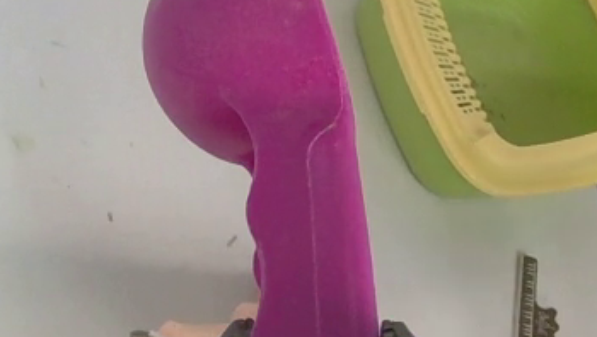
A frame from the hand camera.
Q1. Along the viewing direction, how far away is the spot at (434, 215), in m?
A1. About 0.708 metres.

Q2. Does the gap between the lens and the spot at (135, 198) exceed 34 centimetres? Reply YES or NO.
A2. YES.

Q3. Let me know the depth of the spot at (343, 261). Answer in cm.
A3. About 13.1 centimetres.

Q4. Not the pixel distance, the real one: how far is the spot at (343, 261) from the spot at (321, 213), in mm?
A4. About 11 millimetres.

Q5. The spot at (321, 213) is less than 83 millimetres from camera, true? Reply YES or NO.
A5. NO.

